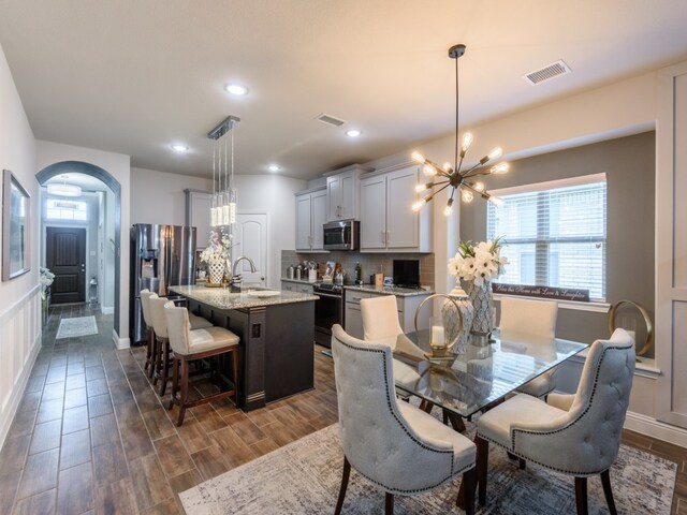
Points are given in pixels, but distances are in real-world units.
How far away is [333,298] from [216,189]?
10.9 ft

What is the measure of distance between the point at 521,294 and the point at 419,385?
247 cm

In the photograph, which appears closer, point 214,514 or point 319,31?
point 214,514

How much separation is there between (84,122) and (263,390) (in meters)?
3.46

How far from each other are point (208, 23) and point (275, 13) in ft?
1.44

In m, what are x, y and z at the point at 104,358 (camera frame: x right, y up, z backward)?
(-3.05, -1.30, -4.18)

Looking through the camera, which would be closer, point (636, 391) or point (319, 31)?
point (319, 31)

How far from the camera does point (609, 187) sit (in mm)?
2969

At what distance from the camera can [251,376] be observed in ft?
9.46

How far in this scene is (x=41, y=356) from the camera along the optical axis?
4.20 meters

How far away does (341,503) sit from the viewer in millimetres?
1632

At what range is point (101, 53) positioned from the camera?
2.34 metres

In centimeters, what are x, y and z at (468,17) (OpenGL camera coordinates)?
(76, 145, -197)

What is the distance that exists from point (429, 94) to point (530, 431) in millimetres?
2649

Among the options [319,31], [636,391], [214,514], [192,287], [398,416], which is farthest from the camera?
[192,287]

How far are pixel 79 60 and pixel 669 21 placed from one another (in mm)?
3966

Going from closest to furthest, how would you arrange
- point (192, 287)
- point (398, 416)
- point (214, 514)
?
point (398, 416) < point (214, 514) < point (192, 287)

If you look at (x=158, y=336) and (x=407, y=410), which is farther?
(x=158, y=336)

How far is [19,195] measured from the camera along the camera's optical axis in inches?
115

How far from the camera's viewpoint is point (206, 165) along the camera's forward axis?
5.27 m

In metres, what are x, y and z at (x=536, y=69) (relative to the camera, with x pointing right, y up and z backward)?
(1.47, 1.44, -2.50)

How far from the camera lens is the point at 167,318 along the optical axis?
273 cm

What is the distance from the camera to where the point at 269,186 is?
5.88 metres
